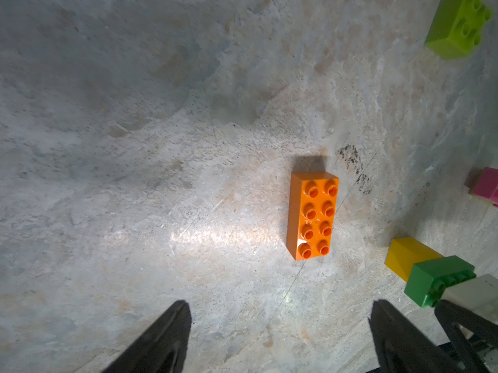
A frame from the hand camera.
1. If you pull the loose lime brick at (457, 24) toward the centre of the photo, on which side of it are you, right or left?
left
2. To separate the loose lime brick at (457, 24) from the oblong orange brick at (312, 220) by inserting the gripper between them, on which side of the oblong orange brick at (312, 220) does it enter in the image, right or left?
right
